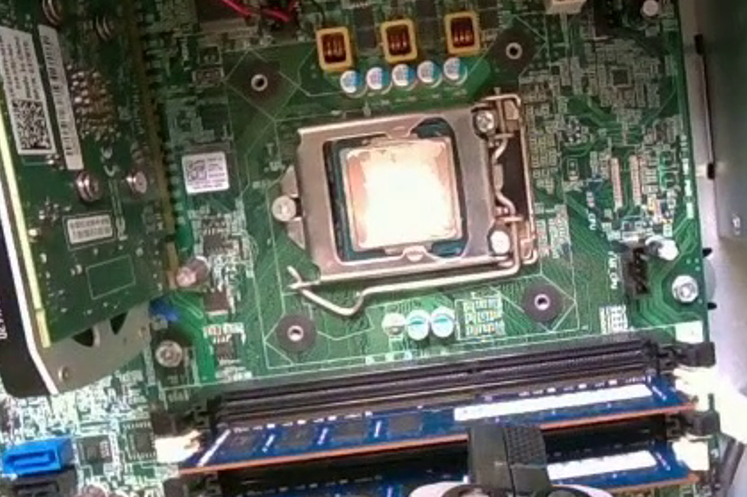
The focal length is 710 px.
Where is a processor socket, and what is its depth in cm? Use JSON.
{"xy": [416, 200], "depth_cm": 20.5}
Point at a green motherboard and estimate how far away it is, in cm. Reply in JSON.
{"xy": [407, 152], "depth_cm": 20.3}
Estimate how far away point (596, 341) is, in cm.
21.4
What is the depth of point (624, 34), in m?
0.206
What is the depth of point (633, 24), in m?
0.205
